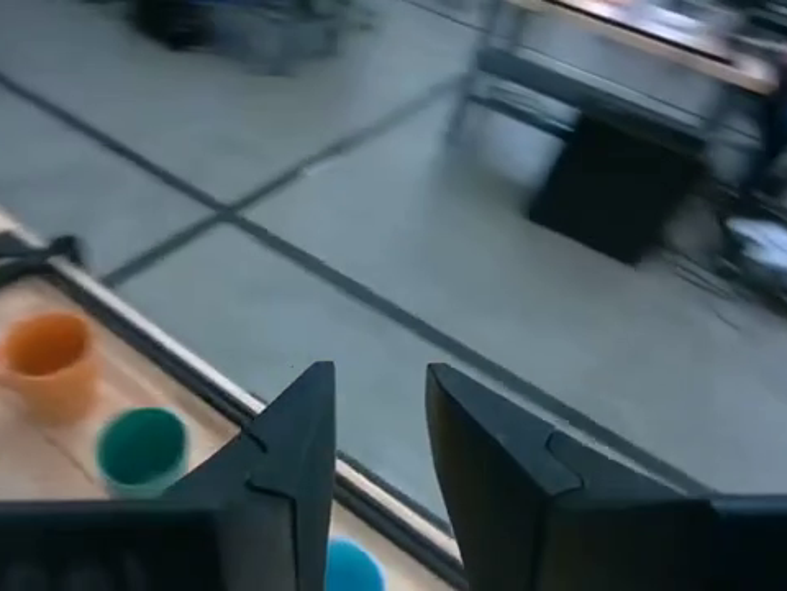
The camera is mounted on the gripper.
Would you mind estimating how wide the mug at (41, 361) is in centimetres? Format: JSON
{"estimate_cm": 11.5}
